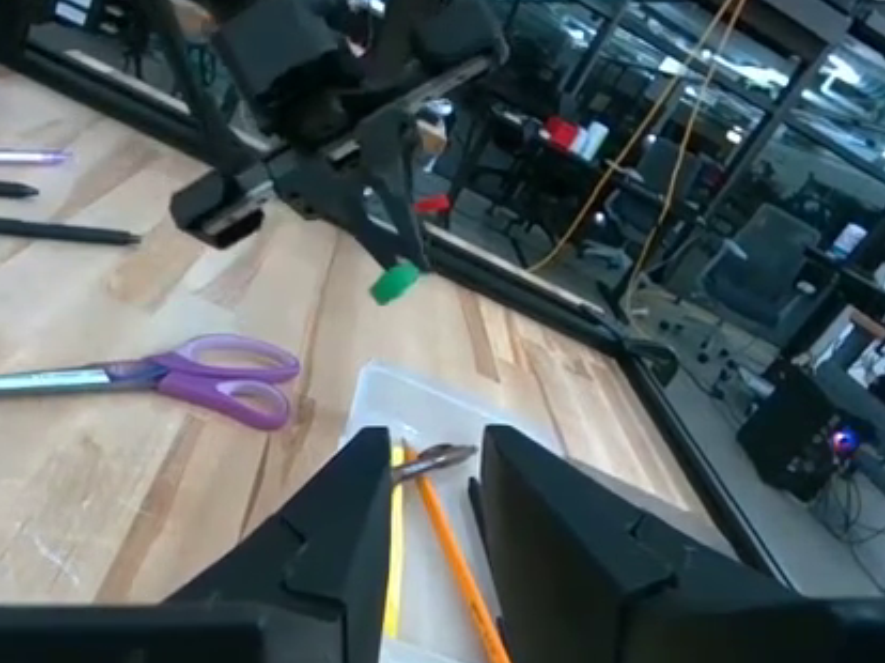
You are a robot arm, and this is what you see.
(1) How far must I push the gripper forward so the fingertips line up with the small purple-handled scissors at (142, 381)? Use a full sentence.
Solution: The approach-axis offset between the TCP and the small purple-handled scissors at (142, 381) is 0.230 meters.
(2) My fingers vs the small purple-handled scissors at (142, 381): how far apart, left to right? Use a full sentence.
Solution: The side offset from the fingertips to the small purple-handled scissors at (142, 381) works out to 0.136 meters to the left.
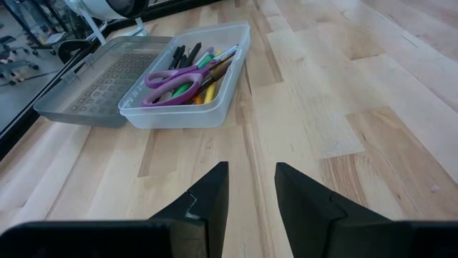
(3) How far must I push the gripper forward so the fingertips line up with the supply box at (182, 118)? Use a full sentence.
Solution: The approach-axis offset between the TCP and the supply box at (182, 118) is 0.153 meters.
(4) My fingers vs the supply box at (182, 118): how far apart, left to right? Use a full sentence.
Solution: The side offset from the fingertips to the supply box at (182, 118) works out to 0.065 meters to the left.
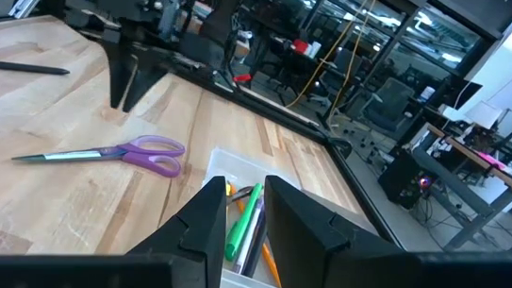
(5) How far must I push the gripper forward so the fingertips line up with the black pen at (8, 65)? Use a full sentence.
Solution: The approach-axis offset between the TCP and the black pen at (8, 65) is 0.325 meters.
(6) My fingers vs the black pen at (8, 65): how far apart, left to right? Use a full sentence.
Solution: The side offset from the fingertips to the black pen at (8, 65) works out to 0.302 meters to the left.
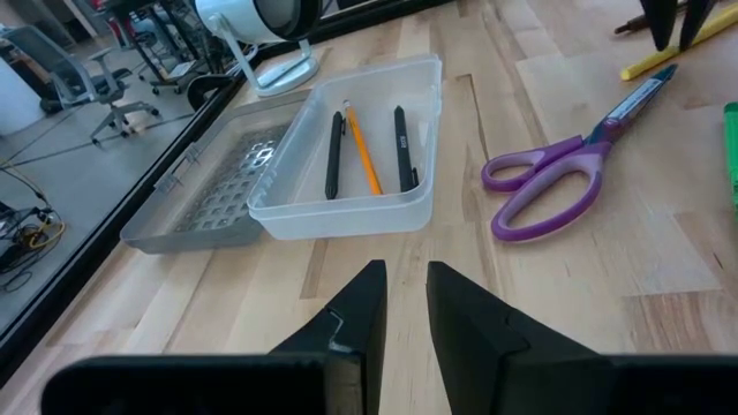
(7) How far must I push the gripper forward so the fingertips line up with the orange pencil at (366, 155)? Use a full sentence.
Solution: The approach-axis offset between the TCP and the orange pencil at (366, 155) is 0.224 meters.
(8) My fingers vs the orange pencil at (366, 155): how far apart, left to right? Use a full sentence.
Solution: The side offset from the fingertips to the orange pencil at (366, 155) works out to 0.016 meters to the left.
